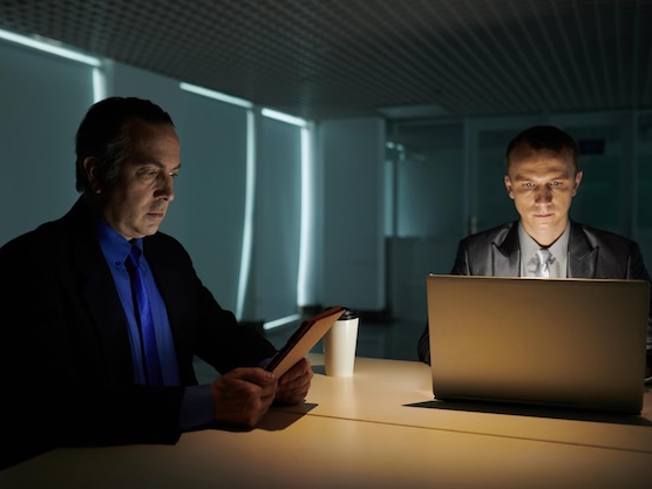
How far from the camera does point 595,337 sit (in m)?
1.38

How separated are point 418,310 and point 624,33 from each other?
4.71 m

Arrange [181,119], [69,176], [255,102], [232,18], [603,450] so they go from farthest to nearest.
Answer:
[255,102], [181,119], [69,176], [232,18], [603,450]

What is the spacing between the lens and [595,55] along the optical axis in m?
4.91

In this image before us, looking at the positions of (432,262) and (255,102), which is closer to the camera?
(255,102)

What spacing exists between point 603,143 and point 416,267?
268 centimetres

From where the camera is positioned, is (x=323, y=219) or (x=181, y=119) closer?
(x=181, y=119)

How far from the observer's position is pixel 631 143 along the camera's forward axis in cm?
745

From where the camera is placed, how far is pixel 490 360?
1478 millimetres

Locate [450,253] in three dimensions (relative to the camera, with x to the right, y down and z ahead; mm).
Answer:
(1577, 119, 8134)

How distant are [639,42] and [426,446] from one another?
430 cm

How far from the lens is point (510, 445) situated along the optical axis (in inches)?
51.0

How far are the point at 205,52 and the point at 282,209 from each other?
127 inches

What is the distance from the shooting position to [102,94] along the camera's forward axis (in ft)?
16.5

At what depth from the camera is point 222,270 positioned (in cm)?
662

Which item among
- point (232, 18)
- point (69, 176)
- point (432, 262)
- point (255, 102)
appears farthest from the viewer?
point (432, 262)

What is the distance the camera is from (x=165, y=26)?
414cm

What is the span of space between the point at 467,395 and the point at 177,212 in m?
4.45

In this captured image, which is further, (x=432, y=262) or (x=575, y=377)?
(x=432, y=262)

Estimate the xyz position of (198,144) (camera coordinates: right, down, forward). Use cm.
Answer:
(-121, -95, 613)

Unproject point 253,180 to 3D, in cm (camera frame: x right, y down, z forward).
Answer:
(-80, -72, 715)

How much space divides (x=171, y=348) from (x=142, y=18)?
2.83 m

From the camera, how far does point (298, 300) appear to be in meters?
8.42
